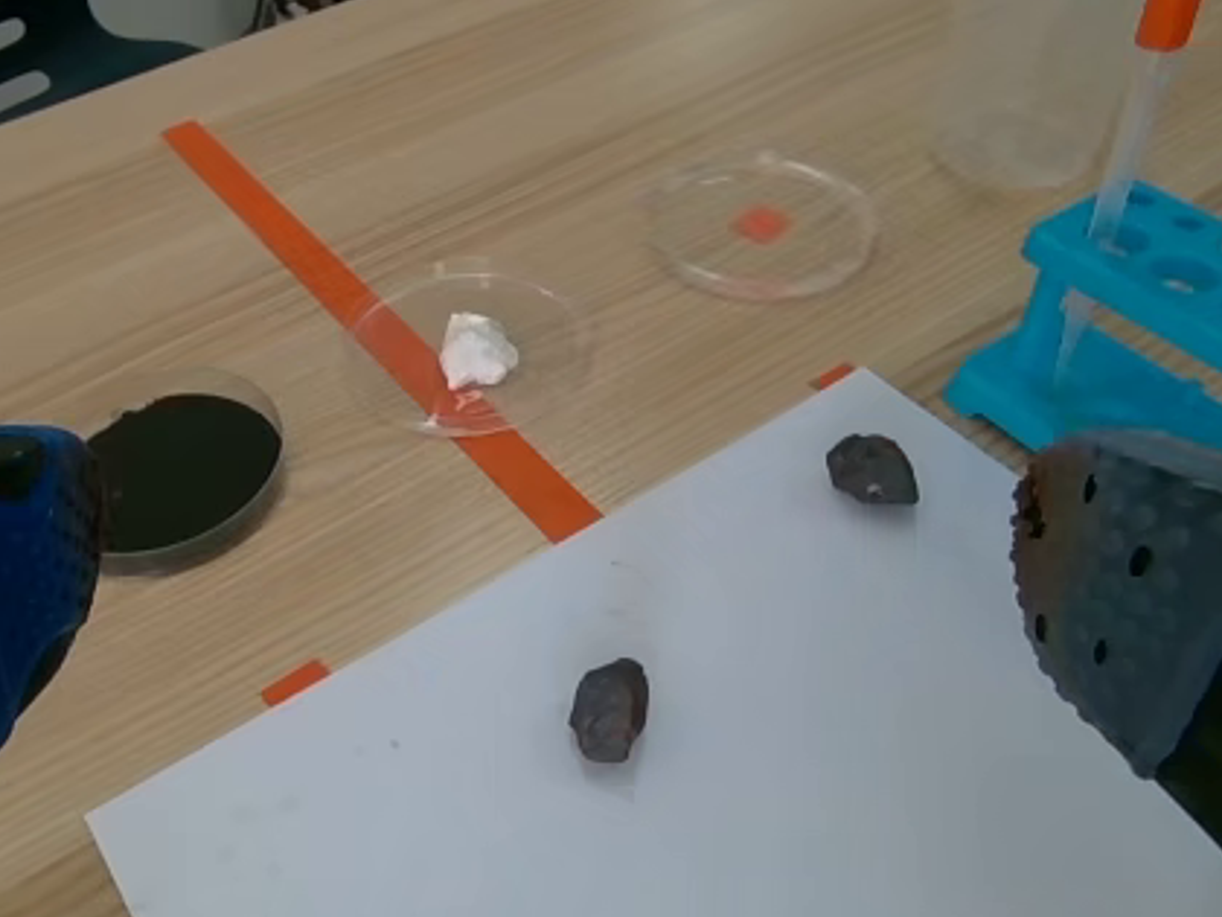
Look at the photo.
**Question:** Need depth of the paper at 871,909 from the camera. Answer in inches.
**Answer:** Roughly 11.1 inches

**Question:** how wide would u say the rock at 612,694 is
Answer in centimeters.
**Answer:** Roughly 2.0 centimeters

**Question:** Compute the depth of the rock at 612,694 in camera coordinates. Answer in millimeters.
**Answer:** Roughly 308 millimeters

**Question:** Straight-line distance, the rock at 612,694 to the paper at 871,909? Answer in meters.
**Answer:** Roughly 0.082 meters

